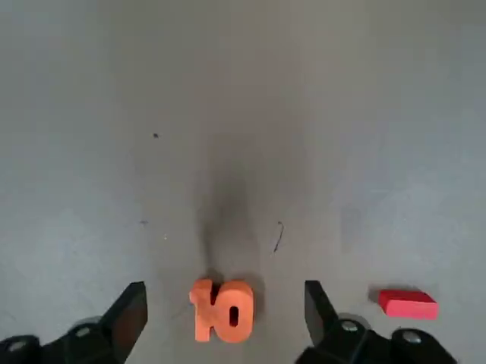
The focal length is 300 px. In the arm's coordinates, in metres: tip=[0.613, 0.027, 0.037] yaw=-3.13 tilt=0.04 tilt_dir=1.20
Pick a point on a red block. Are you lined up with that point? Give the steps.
Red block: at (399, 303)
Spot straight below the gripper: (231, 260)
Error right in the picture ≈ 0.104 m
Error up in the picture ≈ -0.024 m
Picture right, in the arm's axes = (cos(yaw), sin(yaw)) = (cos(-3.13), sin(-3.13)) = (-1.000, -0.012)
Picture up, in the arm's axes = (-sin(yaw), cos(yaw)) = (0.012, -1.000)
Move = error right * picture right + error up * picture up = 0.104 * (-1.000, -0.012) + (-0.024) * (0.012, -1.000) = (-0.104, 0.023) m
New position = tip + move = (0.613, 0.027) + (-0.104, 0.023) = (0.509, 0.050) m
Length of the move = sqrt((-0.104)^2 + 0.023^2) = 0.107 m
Lined up (within 0.02 m)? 0.107 >= 0.02, so no
